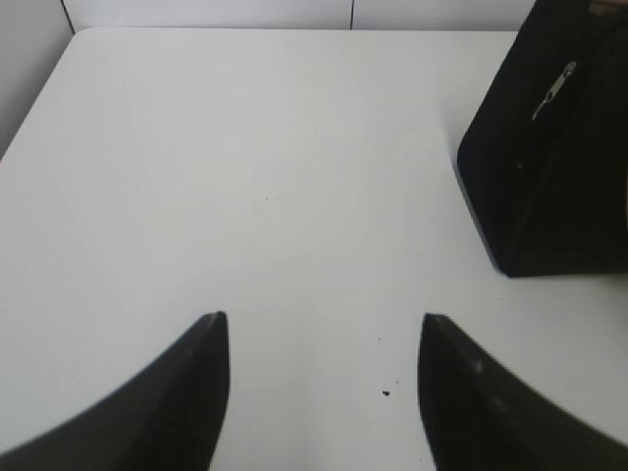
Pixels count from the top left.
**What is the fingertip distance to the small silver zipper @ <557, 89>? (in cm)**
It's 30.4 cm.

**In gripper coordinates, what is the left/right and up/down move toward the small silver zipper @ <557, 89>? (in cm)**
Move the gripper 16.5 cm right and 4.0 cm up.

